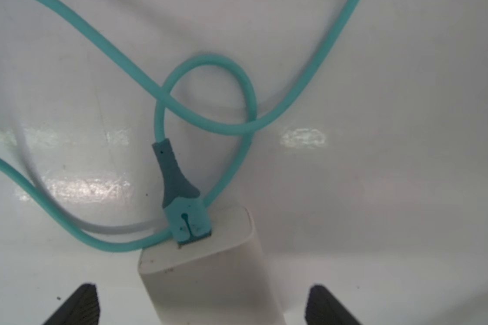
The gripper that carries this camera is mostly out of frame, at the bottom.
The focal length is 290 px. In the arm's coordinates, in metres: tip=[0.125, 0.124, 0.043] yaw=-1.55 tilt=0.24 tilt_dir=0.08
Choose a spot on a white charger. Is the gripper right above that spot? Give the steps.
White charger: at (215, 311)
Going straight down, the gripper lands at: (204, 288)
Offset right in the picture ≈ 0.004 m
Offset up in the picture ≈ -0.009 m
Picture right, in the arm's axes = (cos(yaw), sin(yaw)) = (cos(-1.55), sin(-1.55)) = (0.021, -1.000)
Picture up, in the arm's axes = (-sin(yaw), cos(yaw)) = (1.000, 0.021)
Move = offset right · picture right + offset up · picture up = 0.004 · (0.021, -1.000) + (-0.009) · (1.000, 0.021) = (-0.009, -0.004) m
Goal = tip + move = (0.125, 0.124) + (-0.009, -0.004) = (0.116, 0.120) m
Length of the move = √((-0.009)² + (-0.004)²) = 0.010 m
Lined up (within 0.02 m)? 0.010 < 0.02, so yes
